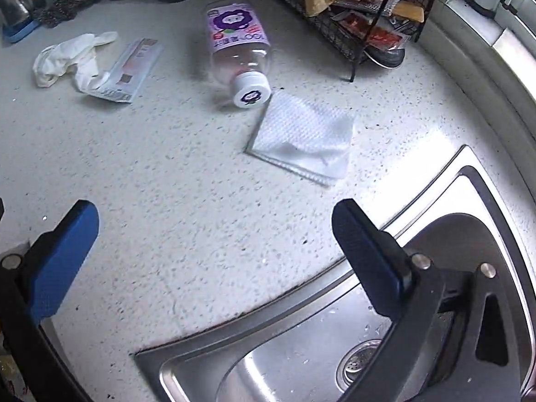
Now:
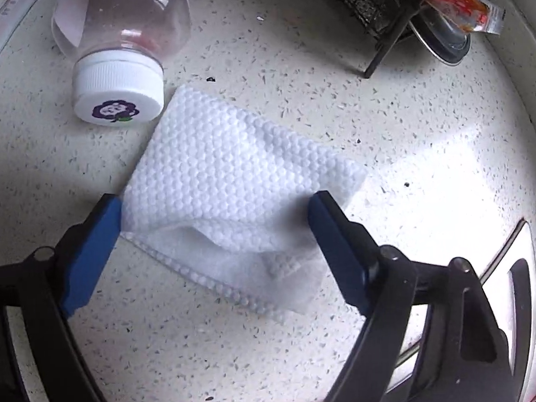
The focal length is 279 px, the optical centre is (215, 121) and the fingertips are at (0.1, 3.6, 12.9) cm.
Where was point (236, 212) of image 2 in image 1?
[307, 137]
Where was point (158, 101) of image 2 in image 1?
[266, 94]
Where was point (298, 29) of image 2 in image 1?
[316, 63]
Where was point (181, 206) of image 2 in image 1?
[284, 137]
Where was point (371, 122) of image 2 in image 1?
[355, 100]
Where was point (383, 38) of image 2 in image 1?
[354, 62]
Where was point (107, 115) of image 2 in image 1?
[247, 99]
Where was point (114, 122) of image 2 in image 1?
[246, 105]
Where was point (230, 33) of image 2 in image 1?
[286, 68]
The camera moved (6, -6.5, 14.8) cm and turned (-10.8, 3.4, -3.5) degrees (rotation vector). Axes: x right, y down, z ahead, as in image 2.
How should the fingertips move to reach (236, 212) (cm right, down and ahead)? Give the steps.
Same point in image 1: (307, 137)
Lens distortion: small
With the camera's turn undone = (307, 137) rotated by (10.8, -3.4, 3.5) degrees = (290, 89)
Shift in y = 89 - 212 = -123 px
Pixels from centre = 89 - 121 = -32 px
Depth = (focal length * move down - pixels from centre * move ahead) / shift = (279 * (-6.5) - (-32) * 14.8) / (-123) = (-1813.5 - (-473.6)) / (-123) = -1339.9 / (-123) = 10.9 cm
Right of the camera ≈ 0.9 cm
Down from the camera ≈ 3.7 cm
Offset = (right, down, depth) - fingertips = (0.9, 3.7, 10.9) - (0.1, 3.6, 12.9) = (0.8, 0.1, -2.0) cm
Between the fingers? yes
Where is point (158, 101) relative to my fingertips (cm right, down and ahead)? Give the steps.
Same point in image 1: (266, 94)
Lens distortion: small
With the camera's turn undone = (266, 94) rotated by (10.8, -3.4, 3.5) degrees = (254, 43)
Shift in x = 254 - 158 = 96 px
Pixels from centre = 254 - 215 = 39 px
Depth = (focal length * move right - pixels from centre * move ahead) / shift = (279 * 6 - 39 * 14.8) / 96 = (1674 - 577.2) / 96 = 1096.8 / 96 = 11.4 cm
Right of the camera = (x - centre x) * depth / focal length = (158 - 215) * 11.4 / 279 = -2.3 cm
Down from the camera = (y - centre y) * depth / focal length = (101 - 121) * 11.4 / 279 = -0.8 cm
Offset = (right, down, depth) - fingertips = (-2.3, -0.8, 11.4) - (0.1, 3.6, 12.9) = (-2.4, -4.4, -1.5) cm
Between the fingers? no
